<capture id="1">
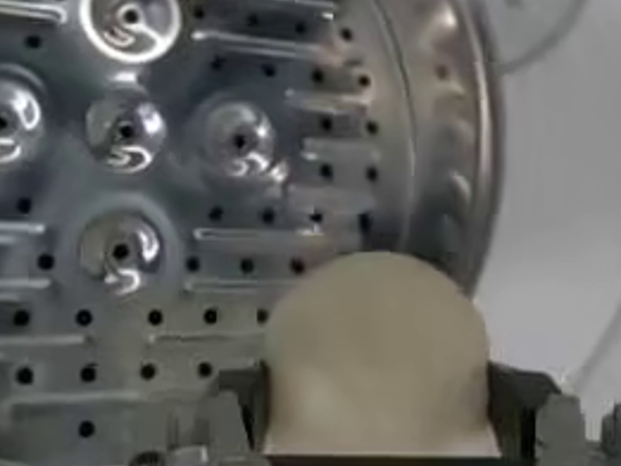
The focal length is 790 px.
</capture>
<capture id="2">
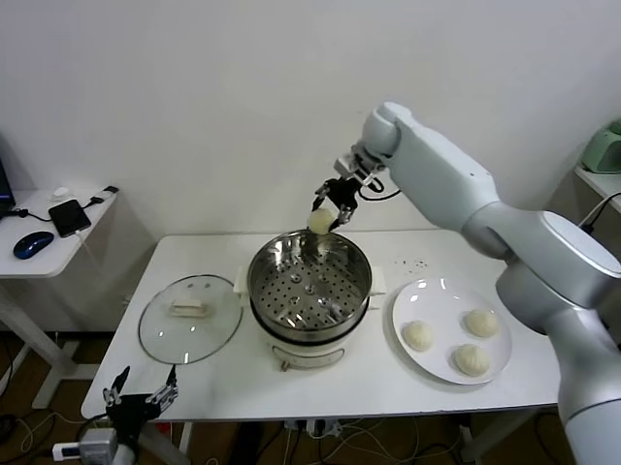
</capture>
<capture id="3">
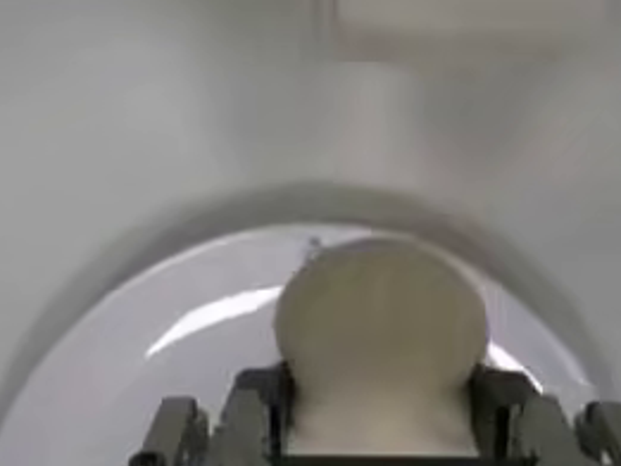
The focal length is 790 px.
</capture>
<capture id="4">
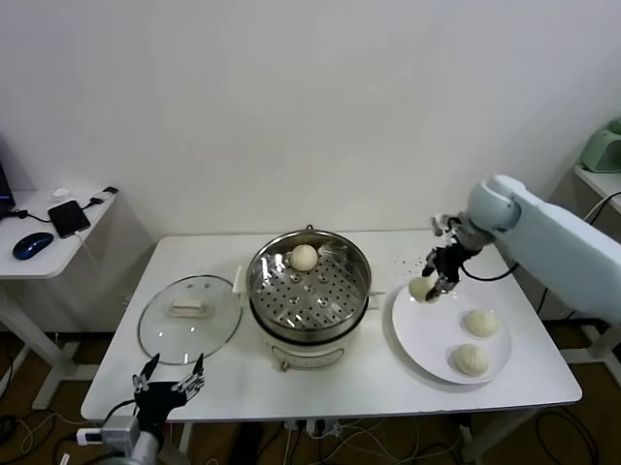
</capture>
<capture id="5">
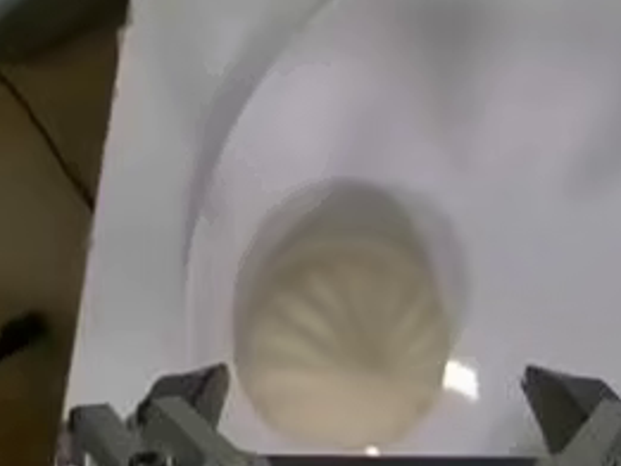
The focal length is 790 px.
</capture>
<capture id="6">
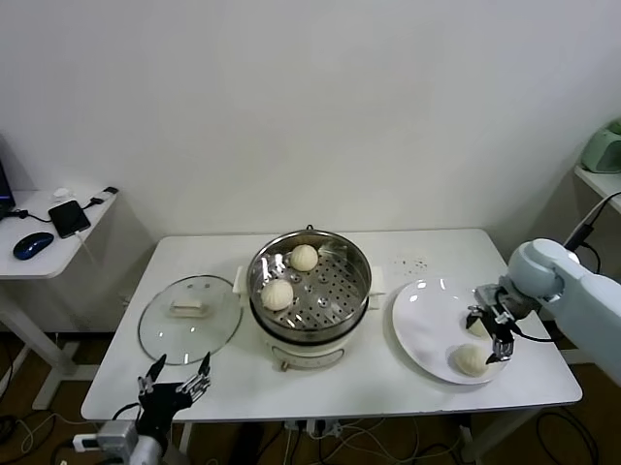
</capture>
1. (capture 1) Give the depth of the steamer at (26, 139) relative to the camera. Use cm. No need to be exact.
From the look of it, the steamer at (26, 139) is 33 cm from the camera.
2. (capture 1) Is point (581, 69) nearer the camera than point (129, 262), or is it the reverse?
In the depth comparison of point (581, 69) and point (129, 262), the closer one is point (129, 262).
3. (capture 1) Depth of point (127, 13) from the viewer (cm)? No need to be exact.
The image puts point (127, 13) at a depth of 35 cm.
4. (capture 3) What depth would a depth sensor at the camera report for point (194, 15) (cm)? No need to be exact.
The distance between the lens and point (194, 15) is 42 cm.
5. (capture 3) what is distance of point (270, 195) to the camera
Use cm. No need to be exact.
The distance between the lens and point (270, 195) is 41 cm.
